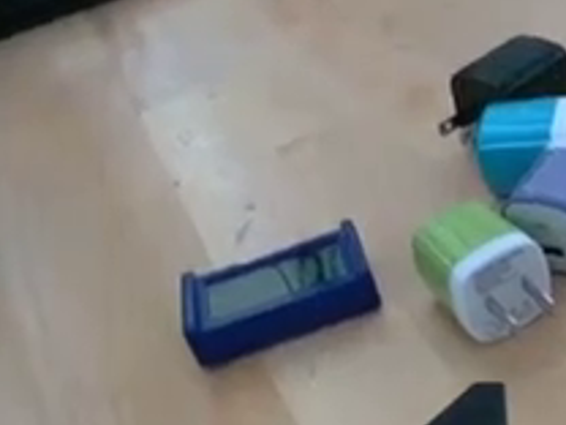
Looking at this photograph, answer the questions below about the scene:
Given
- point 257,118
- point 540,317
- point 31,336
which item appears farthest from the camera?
point 257,118

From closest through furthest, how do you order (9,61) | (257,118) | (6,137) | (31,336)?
(31,336), (257,118), (6,137), (9,61)

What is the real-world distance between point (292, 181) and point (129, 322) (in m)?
0.09

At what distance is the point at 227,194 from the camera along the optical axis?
389 millimetres

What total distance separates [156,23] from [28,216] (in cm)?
21.7

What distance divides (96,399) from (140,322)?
0.04 metres

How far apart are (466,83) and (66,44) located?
1.139 feet

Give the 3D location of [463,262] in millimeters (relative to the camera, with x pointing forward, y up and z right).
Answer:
(250, -14, 51)

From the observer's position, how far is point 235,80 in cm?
48.8

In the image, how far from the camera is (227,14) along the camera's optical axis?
57.9 cm

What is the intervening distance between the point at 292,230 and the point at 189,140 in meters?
0.11

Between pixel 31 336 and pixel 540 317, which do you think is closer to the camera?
pixel 540 317

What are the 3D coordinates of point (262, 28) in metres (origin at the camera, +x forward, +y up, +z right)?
(0.543, 0.107, -0.009)

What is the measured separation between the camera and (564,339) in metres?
0.25

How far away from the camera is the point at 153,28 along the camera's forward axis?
1.955 feet

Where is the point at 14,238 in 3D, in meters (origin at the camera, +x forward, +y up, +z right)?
(0.414, -0.012, -0.110)

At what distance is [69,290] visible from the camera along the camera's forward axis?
365 mm

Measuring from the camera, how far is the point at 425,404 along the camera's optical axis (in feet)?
0.82

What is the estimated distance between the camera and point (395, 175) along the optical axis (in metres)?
0.36

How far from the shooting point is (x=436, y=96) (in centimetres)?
40.6

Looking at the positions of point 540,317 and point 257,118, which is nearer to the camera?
point 540,317

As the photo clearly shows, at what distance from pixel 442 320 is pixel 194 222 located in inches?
5.33
